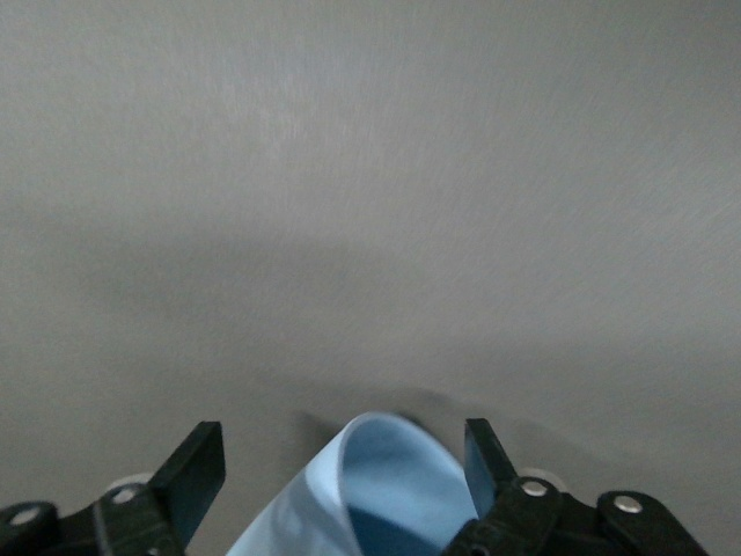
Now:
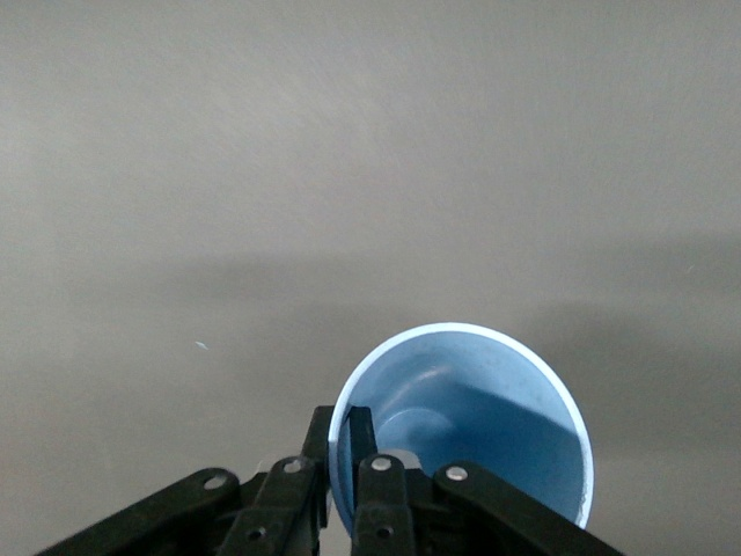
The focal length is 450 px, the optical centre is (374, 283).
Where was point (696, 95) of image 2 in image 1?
[718, 278]
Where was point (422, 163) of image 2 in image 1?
[336, 236]
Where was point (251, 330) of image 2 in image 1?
[39, 378]
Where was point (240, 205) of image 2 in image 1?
[76, 202]
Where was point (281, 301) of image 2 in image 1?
[92, 353]
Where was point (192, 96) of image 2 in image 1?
[56, 29]
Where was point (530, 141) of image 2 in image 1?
[489, 260]
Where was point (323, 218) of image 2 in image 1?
[183, 261]
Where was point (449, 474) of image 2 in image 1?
on the gripper
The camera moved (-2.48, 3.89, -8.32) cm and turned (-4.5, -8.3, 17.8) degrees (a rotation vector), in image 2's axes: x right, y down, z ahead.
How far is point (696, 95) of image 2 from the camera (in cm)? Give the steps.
Match in image 1: (718, 278)
Lens distortion: small
Corrected for the turn = (718, 278) rotated by (4.5, 8.3, -17.8) degrees = (813, 108)
Parallax in x = 813 - 696 = 117 px
Pixels from centre = 813 - 374 = 439 px
Depth = (focal length × move right - pixels from centre × move ahead) / parallax = (450 × (-2.48) - 439 × (-8.32)) / 117 = (-1116 - (-3652.48)) / 117 = 2536.48 / 117 = 21.7 cm
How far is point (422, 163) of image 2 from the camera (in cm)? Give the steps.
Match in image 1: (336, 236)
Lens distortion: small
Corrected for the turn = (336, 236) rotated by (4.5, 8.3, -17.8) degrees = (382, 205)
Parallax in y = 205 - 163 = 42 px
Pixels from centre = 205 - 283 = -78 px
Depth = (focal length × move down - pixels from centre × move ahead) / parallax = (450 × 3.89 - (-78) × (-8.32)) / 42 = (1750.5 - 648.96) / 42 = 1101.54 / 42 = 26.2 cm
